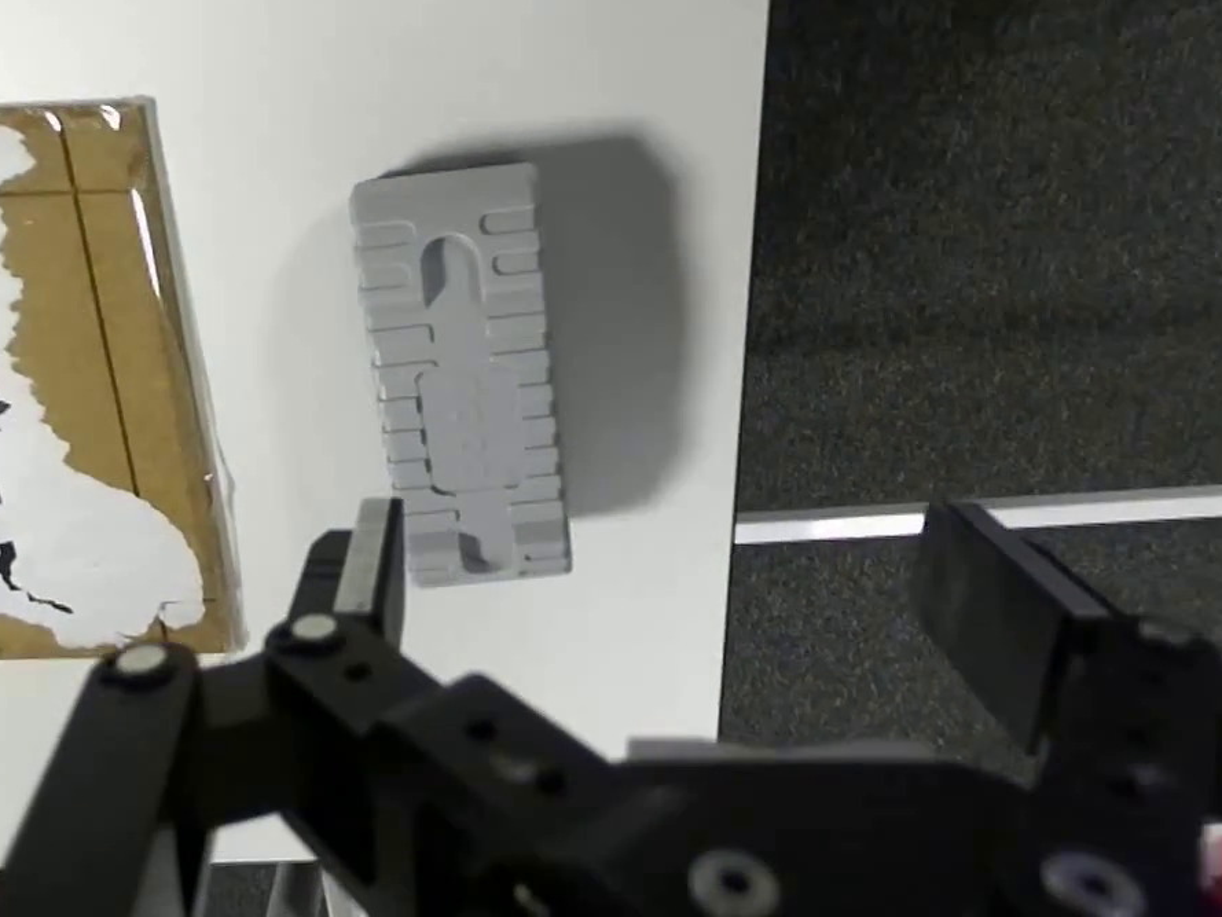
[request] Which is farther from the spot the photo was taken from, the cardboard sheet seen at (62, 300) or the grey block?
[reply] The cardboard sheet.
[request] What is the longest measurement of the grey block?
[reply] Approximately 0.123 meters.
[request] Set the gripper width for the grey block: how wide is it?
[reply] Approximately 0.049 meters.
